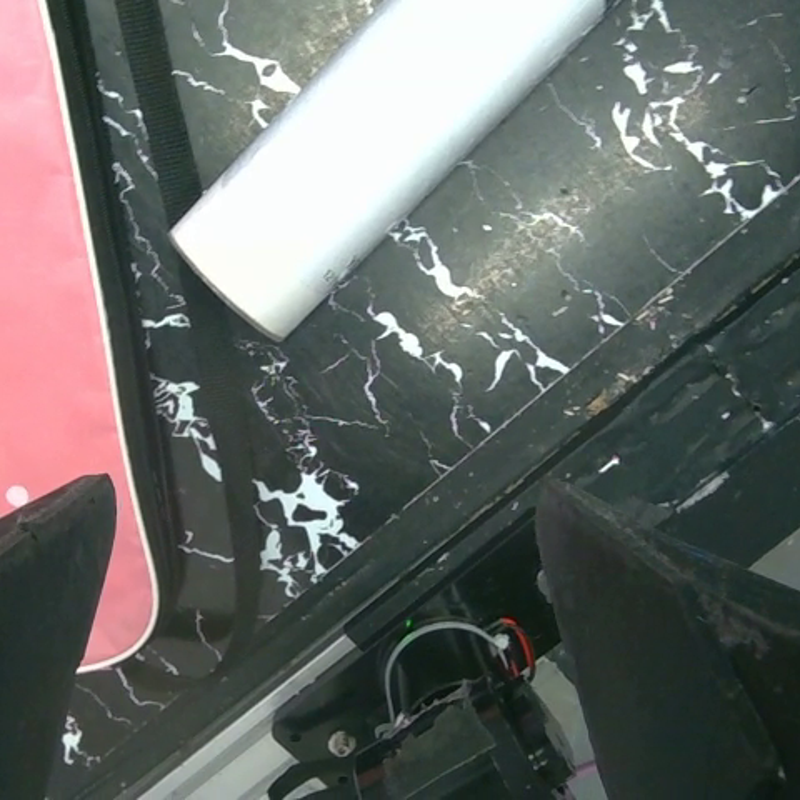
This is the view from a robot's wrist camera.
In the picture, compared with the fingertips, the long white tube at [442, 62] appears higher.
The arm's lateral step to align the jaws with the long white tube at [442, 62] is 4.1 centimeters right.
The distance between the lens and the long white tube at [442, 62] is 26.3 centimeters.
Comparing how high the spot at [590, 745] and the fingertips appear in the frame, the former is lower.
